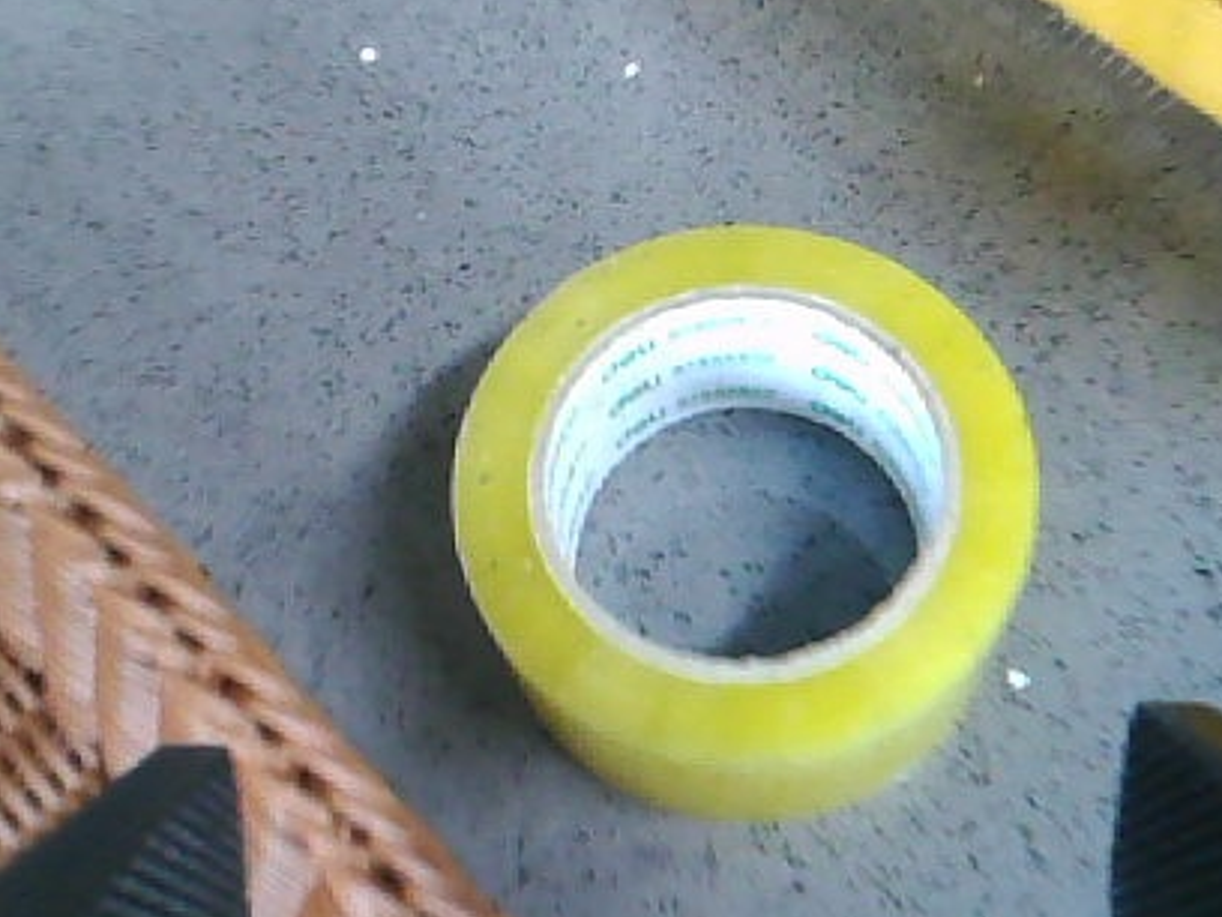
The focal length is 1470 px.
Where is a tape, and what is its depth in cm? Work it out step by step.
Pixel: (747, 316)
Endpoints: (477, 388), (994, 640)
Size in pixels = √((994 - 477)² + (640 - 388)²) = 575 px
True size ≈ 11.0 cm
Distance from the camera = focal length × true size / size in pixels = 1470 × 11.0 / 575 = 28.1 cm
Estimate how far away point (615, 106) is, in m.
0.381
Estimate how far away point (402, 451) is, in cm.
33.8
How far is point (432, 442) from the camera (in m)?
0.340
